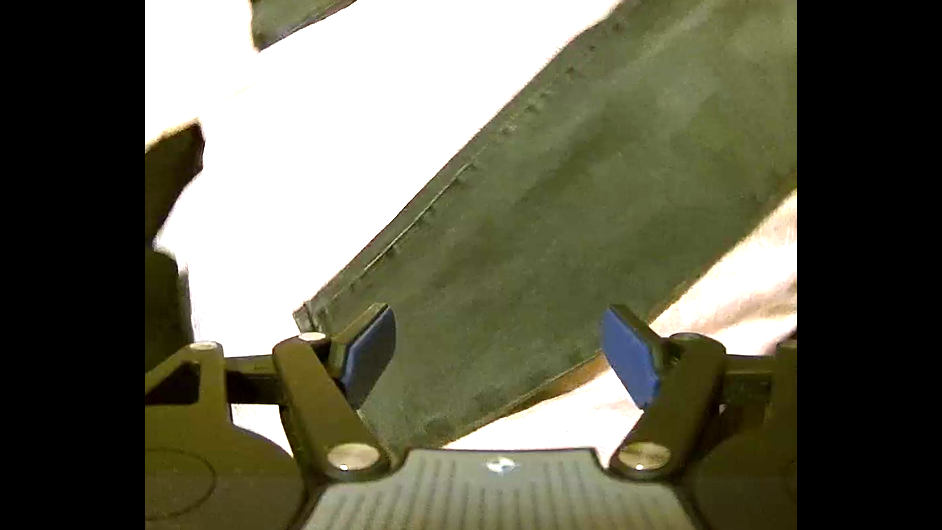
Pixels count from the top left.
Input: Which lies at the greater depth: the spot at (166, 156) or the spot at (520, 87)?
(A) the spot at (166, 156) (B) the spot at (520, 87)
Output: A
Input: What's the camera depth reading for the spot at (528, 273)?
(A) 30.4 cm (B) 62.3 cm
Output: A
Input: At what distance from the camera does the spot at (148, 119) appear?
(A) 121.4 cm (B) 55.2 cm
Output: B
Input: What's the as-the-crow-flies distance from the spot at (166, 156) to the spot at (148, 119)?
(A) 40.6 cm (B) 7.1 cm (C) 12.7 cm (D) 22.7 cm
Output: C
